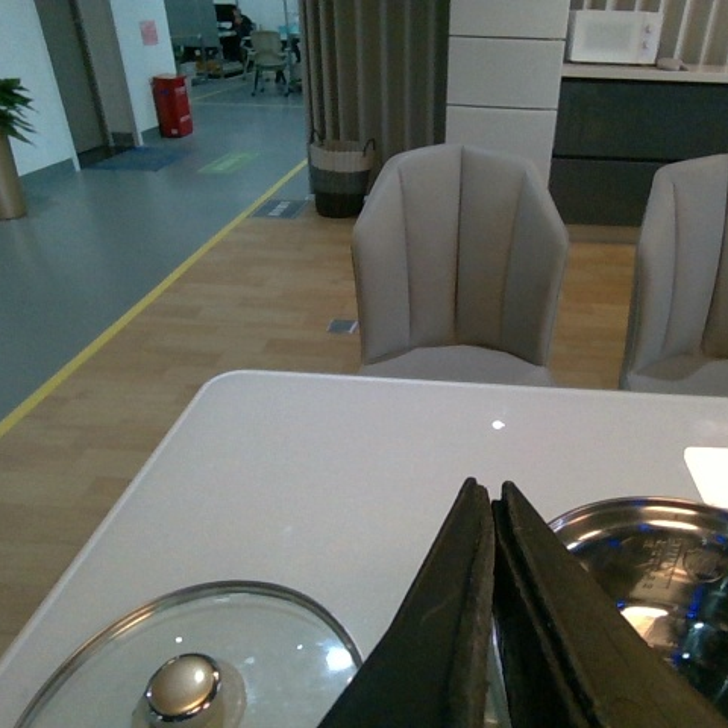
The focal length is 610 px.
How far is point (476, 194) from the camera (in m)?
1.39
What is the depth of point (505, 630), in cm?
8.7
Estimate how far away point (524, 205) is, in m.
1.35
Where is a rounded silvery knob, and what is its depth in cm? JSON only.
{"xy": [184, 686], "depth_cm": 37.5}
